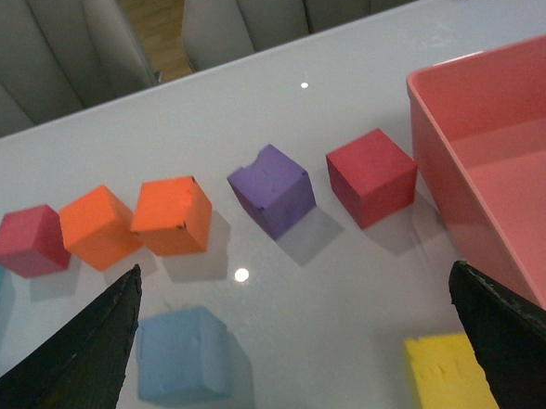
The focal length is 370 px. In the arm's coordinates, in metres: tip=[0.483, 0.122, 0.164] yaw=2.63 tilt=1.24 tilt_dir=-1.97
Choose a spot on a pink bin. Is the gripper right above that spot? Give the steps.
Pink bin: pixel (493, 233)
Going straight down, the gripper lands: below the picture
Gap right in the picture: about 0.107 m
Gap up in the picture: about 0.081 m
Picture right, in the arm's axes = (cos(yaw), sin(yaw)) = (cos(2.63), sin(2.63)) = (-0.872, 0.490)
Picture up, in the arm's axes = (-sin(yaw), cos(yaw)) = (-0.490, -0.872)
Move = gap right * picture right + gap up * picture up = 0.107 * (-0.872, 0.490) + 0.081 * (-0.490, -0.872) = (-0.133, -0.018) m
Target = tip + move = (0.483, 0.122) + (-0.133, -0.018) = (0.350, 0.104) m
Distance to move = sqrt((-0.133)^2 + (-0.018)^2) = 0.134 m
Lined up (within 0.02 m)? 0.134 >= 0.02, so no
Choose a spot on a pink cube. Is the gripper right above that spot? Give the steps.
Pink cube: pixel (371, 172)
Going straight down, the gripper lands: below the picture
Gap right in the picture: about 0.050 m
Gap up in the picture: about 0.179 m
Picture right, in the arm's axes = (cos(yaw), sin(yaw)) = (cos(2.63), sin(2.63)) = (-0.872, 0.490)
Picture up, in the arm's axes = (-sin(yaw), cos(yaw)) = (-0.490, -0.872)
Move = gap right * picture right + gap up * picture up = 0.050 * (-0.872, 0.490) + 0.179 * (-0.490, -0.872) = (-0.131, -0.132) m
Target = tip + move = (0.483, 0.122) + (-0.131, -0.132) = (0.352, -0.010) m
Distance to move = sqrt((-0.131)^2 + (-0.132)^2) = 0.186 m
Lined up (within 0.02 m)? 0.186 >= 0.02, so no
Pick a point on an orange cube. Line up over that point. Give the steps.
Orange cube: pixel (173, 211)
Going straight down, the gripper lands: below the picture
Gap right in the picture: about -0.143 m
Gap up in the picture: about 0.172 m
Picture right, in the arm's axes = (cos(yaw), sin(yaw)) = (cos(2.63), sin(2.63)) = (-0.872, 0.490)
Picture up, in the arm's axes = (-sin(yaw), cos(yaw)) = (-0.490, -0.872)
Move = gap right * picture right + gap up * picture up = -0.143 * (-0.872, 0.490) + 0.172 * (-0.490, -0.872) = (0.040, -0.220) m
Target = tip + move = (0.483, 0.122) + (0.040, -0.220) = (0.523, -0.098) m
Distance to move = sqrt(0.040^2 + (-0.220)^2) = 0.224 m
Lined up already (within 0.02 m)? 0.224 >= 0.02, so no
